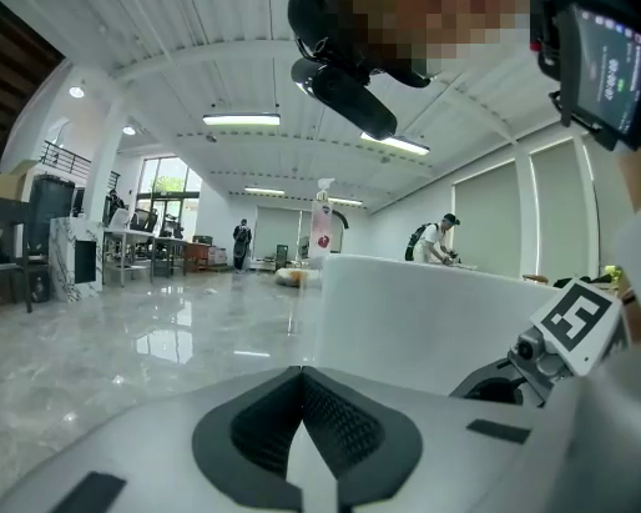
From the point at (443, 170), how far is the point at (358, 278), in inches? 179.3 in
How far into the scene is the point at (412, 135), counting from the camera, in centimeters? 284.6 cm
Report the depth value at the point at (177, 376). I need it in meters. 0.591 m
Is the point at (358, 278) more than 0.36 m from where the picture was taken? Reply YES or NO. NO
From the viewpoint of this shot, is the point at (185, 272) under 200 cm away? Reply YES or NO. NO
